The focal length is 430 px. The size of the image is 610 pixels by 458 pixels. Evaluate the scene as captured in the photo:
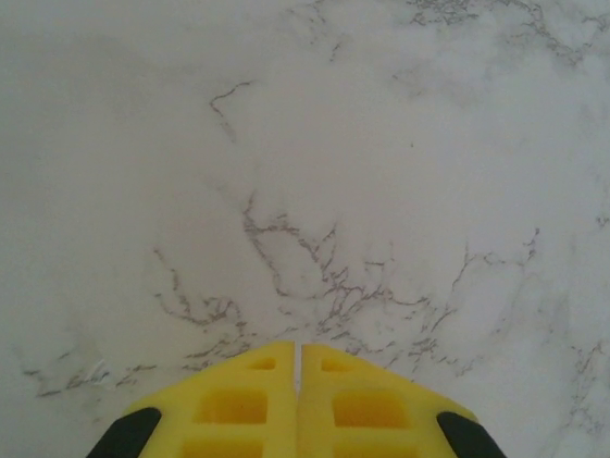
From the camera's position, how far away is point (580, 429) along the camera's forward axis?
0.22 metres

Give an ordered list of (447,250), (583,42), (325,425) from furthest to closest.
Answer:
(583,42) → (447,250) → (325,425)

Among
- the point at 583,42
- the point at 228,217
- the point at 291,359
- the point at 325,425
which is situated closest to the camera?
the point at 325,425

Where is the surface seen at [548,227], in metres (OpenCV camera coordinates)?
(0.113, 0.000, 0.199)

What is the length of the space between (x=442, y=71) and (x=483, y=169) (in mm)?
42

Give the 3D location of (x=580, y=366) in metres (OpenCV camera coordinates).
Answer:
(0.141, 0.070, 0.219)

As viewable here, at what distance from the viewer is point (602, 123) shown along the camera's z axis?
0.768 feet

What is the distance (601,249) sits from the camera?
0.23 meters

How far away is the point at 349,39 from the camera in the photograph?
0.414ft

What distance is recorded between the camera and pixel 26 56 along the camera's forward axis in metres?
0.08

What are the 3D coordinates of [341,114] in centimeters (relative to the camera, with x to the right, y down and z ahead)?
(1.1, -3.3, 12.4)

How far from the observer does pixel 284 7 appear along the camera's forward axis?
0.370 ft

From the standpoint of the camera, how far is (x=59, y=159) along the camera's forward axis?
82 millimetres

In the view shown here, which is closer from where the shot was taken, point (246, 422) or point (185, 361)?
point (246, 422)

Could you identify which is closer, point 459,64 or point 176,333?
point 176,333

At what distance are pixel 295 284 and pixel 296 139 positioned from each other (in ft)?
0.13

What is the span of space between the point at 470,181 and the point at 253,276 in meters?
0.10

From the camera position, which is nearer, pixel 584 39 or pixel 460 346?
pixel 460 346

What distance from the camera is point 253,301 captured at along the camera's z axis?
0.352 ft

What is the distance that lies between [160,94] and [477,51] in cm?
12.7

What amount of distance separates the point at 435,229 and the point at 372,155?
0.126 ft

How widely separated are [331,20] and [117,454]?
0.12 meters

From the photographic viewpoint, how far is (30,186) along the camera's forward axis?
0.08m
